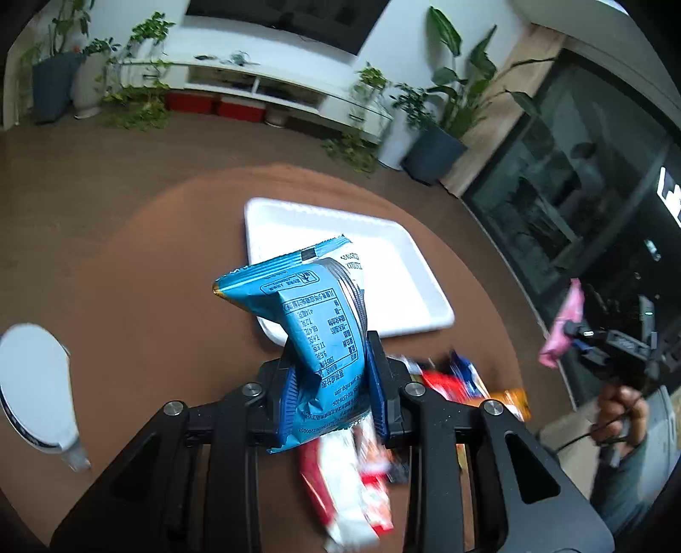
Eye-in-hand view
camera to point column 482, row 197 distance pls
Options: 155.9 cm | 971.3 cm | 527.8 cm | 286.8 cm
Answer:
286.8 cm
Which lies at a shorter distance from the camera: point column 314, row 324 or point column 221, row 183?
Options: point column 221, row 183 | point column 314, row 324
Answer:
point column 314, row 324
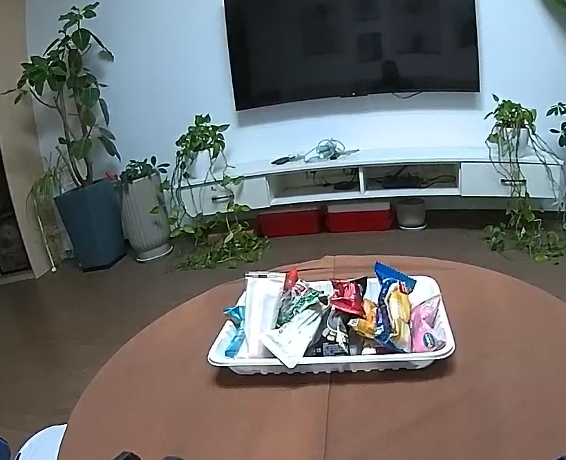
camera to point column 477, row 313 distance pls
Options: 100.1 cm | 389.9 cm | 197.6 cm | 50.7 cm
Answer:
50.7 cm
Which lies at a shorter distance from the camera: point column 172, row 283 or point column 525, row 459?
Options: point column 172, row 283 | point column 525, row 459
Answer:
point column 525, row 459
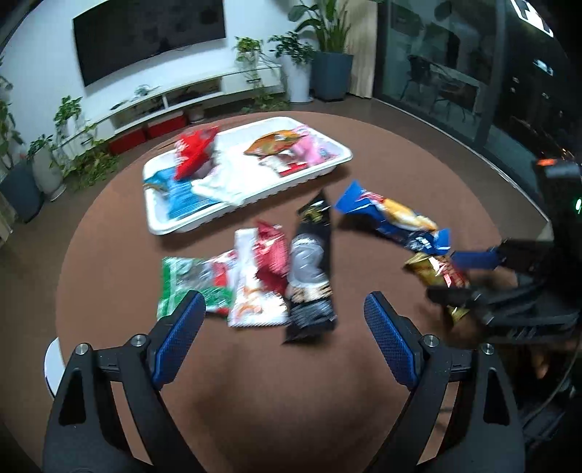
camera to point column 401, row 249 distance pls
Options: 20.9 cm | 36.5 cm
Answer:
20.9 cm
Which lies at a shorter distance from the camera: point column 406, row 279 or point column 339, row 129?
Options: point column 406, row 279 | point column 339, row 129
Answer:
point column 406, row 279
